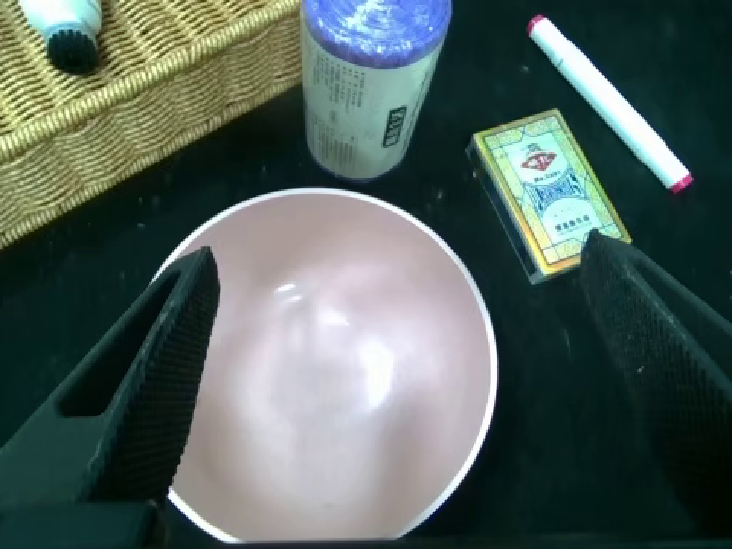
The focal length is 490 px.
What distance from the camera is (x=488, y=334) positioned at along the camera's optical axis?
207 millimetres

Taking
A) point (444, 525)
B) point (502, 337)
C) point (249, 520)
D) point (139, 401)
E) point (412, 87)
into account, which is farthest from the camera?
point (502, 337)

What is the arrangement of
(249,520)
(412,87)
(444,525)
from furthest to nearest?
(444,525) > (412,87) > (249,520)

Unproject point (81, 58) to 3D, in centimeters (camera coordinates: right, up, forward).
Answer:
(-16.7, 12.7, 28.4)

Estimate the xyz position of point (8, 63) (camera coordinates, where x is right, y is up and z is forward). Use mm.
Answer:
(-219, 130, 296)

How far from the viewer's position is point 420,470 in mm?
216

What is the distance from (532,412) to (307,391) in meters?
0.123

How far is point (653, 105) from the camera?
1.117 ft

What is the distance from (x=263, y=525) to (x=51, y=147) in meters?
0.201

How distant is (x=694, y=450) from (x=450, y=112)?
0.277 metres

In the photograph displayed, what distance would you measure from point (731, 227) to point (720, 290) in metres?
0.046

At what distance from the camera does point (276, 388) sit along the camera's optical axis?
0.256 meters

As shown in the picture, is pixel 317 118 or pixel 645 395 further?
pixel 317 118

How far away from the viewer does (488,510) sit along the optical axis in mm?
252

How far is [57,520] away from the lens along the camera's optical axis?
0.058 meters

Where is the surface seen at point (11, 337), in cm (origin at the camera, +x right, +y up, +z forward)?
(-18.8, -3.4, 25.7)

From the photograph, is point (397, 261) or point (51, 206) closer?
point (397, 261)

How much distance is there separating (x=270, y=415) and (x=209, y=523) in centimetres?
7.3

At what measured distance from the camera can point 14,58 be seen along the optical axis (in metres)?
0.298

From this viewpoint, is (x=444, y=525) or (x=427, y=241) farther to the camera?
(x=444, y=525)

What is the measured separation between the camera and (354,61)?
0.663 feet

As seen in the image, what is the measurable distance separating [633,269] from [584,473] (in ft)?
0.674

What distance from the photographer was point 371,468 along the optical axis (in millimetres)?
238
